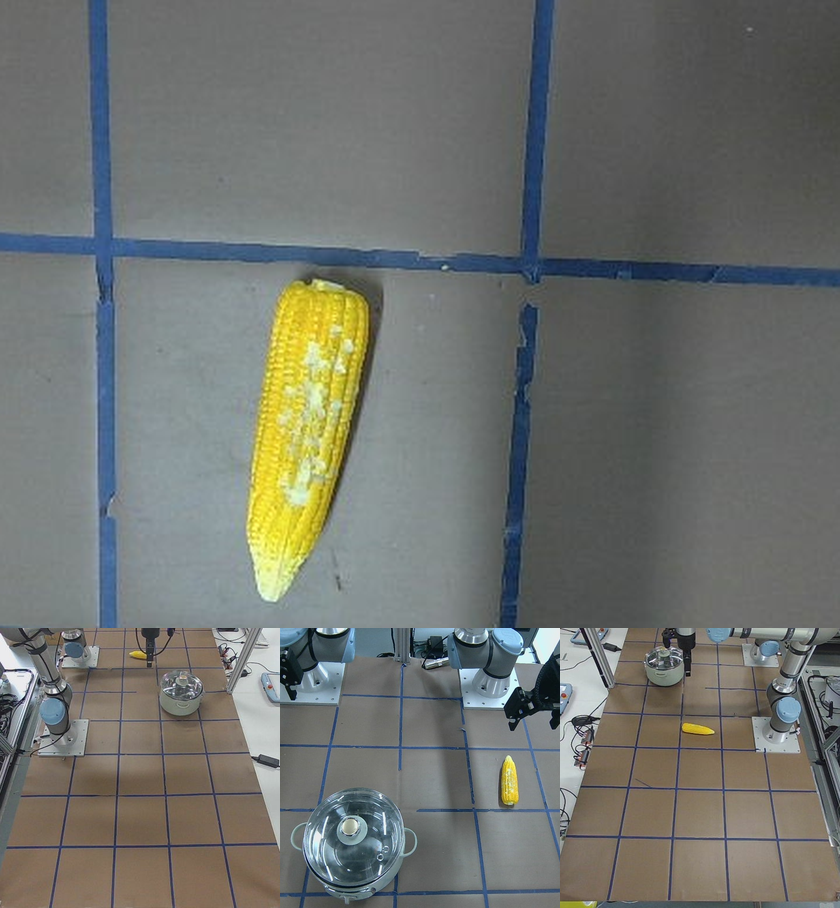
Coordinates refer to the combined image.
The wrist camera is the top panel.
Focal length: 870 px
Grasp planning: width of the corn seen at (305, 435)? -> 5 cm.
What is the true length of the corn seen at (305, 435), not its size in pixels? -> 18 cm.
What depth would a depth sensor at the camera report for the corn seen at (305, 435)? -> 46 cm.
